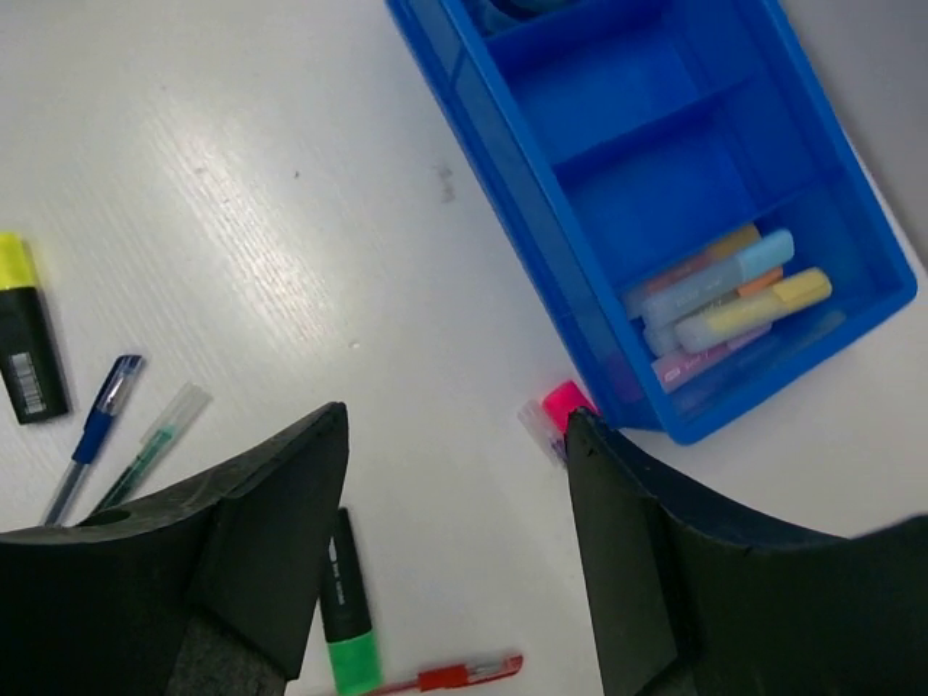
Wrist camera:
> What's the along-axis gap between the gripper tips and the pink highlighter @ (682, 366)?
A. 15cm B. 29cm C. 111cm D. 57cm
A
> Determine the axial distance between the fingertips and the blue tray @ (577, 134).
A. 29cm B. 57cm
A
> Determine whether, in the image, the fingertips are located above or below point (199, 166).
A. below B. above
A
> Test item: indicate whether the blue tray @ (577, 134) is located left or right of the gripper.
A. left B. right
B
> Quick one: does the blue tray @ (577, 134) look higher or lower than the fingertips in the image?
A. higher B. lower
A
